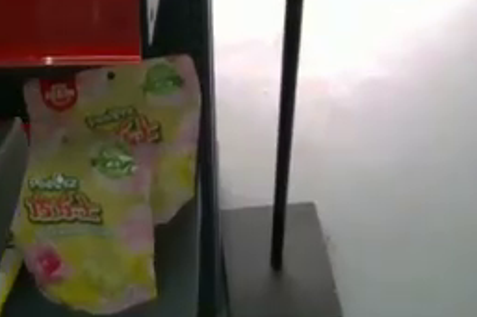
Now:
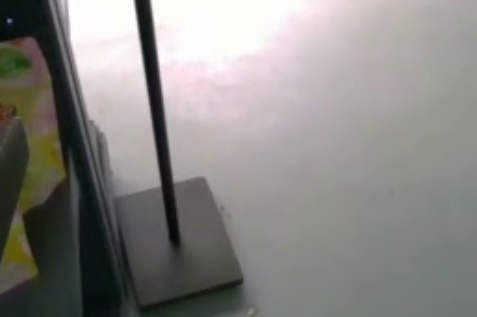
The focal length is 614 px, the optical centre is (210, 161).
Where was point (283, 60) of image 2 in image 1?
[409, 89]
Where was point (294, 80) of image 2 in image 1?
[418, 113]
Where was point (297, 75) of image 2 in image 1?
[423, 107]
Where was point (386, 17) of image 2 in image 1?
out of view
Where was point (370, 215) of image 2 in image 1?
out of view
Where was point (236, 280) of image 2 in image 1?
out of view
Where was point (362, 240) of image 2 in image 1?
[474, 295]
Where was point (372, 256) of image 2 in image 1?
out of view
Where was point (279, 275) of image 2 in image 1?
out of view
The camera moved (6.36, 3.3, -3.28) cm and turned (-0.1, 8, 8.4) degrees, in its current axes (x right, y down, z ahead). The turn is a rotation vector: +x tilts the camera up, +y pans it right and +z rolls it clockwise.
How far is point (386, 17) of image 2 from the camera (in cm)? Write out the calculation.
Match in image 1: out of view, so can't triangulate
Estimated depth ~ 190.3 cm
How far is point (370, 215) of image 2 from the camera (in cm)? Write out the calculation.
Match in image 1: out of view, so can't triangulate
Estimated depth ~ 145.2 cm
